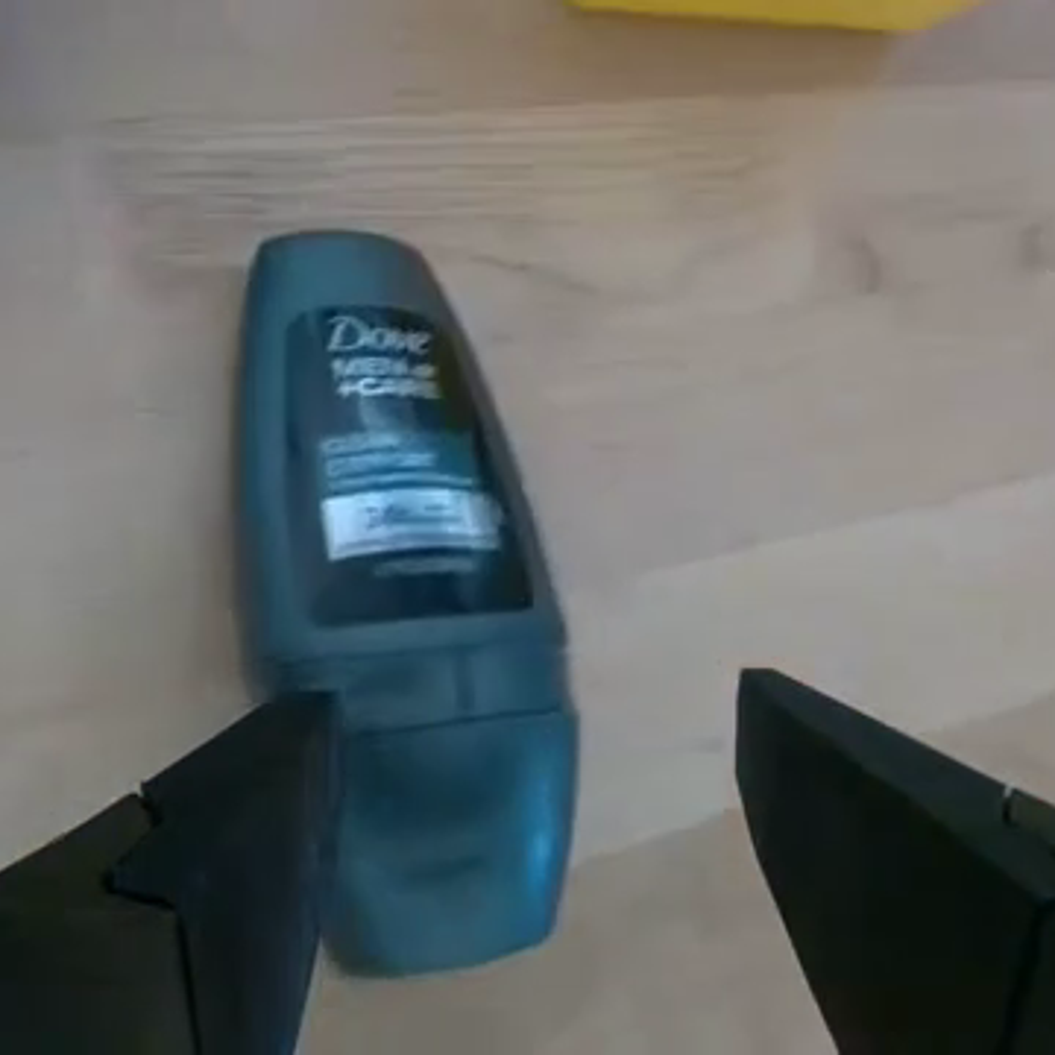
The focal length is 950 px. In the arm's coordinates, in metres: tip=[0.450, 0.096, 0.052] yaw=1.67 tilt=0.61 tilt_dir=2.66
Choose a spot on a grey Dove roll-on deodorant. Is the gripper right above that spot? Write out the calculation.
Grey Dove roll-on deodorant: at (397, 587)
Spot straight below the gripper: (478, 700)
Offset right in the image ≈ -0.011 m
Offset up in the image ≈ 0.015 m
Image right, in the arm's axes = (cos(yaw), sin(yaw)) = (cos(1.67), sin(1.67)) = (-0.099, 0.995)
Image up, in the arm's axes = (-sin(yaw), cos(yaw)) = (-0.995, -0.099)
Move = offset right × image right + offset up × image up = -0.011 × (-0.099, 0.995) + 0.015 × (-0.995, -0.099) = (-0.014, -0.012) m
Goal = tip + move = (0.450, 0.096) + (-0.014, -0.012) = (0.436, 0.084) m
Length of the move = √((-0.014)² + (-0.012)²) = 0.018 m
Lined up (within 0.02 m)? 0.018 < 0.02, so yes
